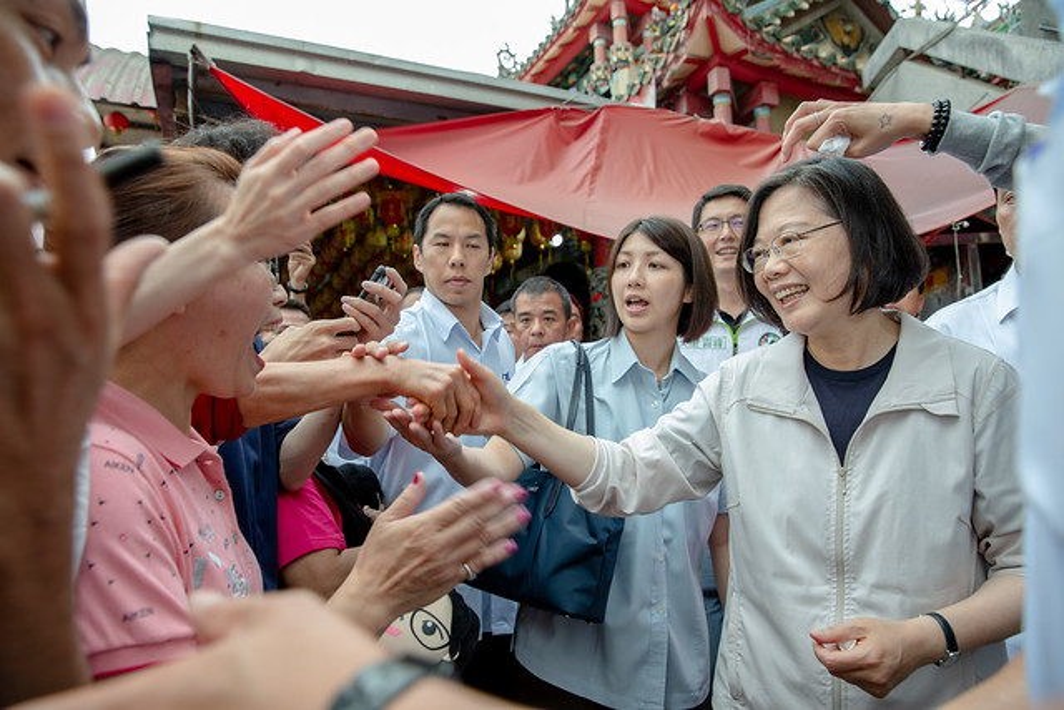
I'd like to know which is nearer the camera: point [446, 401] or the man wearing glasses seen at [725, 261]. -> Point [446, 401].
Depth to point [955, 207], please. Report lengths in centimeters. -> Close to 272 centimetres.
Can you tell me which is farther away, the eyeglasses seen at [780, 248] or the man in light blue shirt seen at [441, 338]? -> I think the man in light blue shirt.
